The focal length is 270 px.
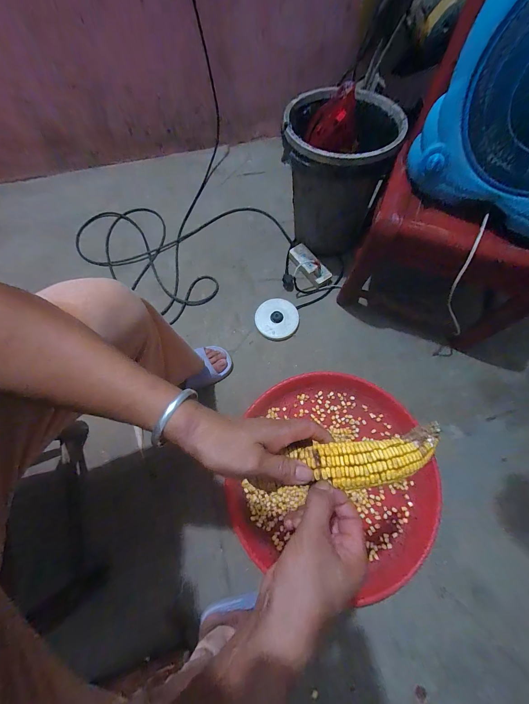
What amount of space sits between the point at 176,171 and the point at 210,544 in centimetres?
120.0

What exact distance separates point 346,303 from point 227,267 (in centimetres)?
39.7

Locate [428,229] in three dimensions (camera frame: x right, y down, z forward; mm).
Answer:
(342, -254, 560)

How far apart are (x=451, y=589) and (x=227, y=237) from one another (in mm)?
1121

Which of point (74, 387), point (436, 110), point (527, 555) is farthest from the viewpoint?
point (527, 555)

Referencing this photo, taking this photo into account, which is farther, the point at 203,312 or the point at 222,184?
the point at 222,184

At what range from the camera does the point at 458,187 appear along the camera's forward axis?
51.0 cm

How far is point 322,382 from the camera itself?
70.7cm

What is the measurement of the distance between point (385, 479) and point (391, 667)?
1.953 ft

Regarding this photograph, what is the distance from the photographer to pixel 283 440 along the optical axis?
0.265 metres

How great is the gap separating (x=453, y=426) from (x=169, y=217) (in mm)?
1093

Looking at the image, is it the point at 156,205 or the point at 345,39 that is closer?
the point at 156,205

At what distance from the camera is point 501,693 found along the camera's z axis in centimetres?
52.6

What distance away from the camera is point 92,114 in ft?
2.891

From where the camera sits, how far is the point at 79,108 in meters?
0.854

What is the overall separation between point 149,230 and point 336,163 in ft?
2.335

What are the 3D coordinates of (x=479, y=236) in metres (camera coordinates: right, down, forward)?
(0.401, -0.216, 0.502)

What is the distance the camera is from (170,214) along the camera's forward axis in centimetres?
94.9

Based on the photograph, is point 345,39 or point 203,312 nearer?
point 203,312

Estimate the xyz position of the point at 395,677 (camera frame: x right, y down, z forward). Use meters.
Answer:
(0.261, 0.645, 0.538)

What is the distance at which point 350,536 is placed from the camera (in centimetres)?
24.7

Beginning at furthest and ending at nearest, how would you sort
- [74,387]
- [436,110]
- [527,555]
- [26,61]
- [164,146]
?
[164,146]
[26,61]
[527,555]
[436,110]
[74,387]

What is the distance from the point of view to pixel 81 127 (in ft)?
3.013
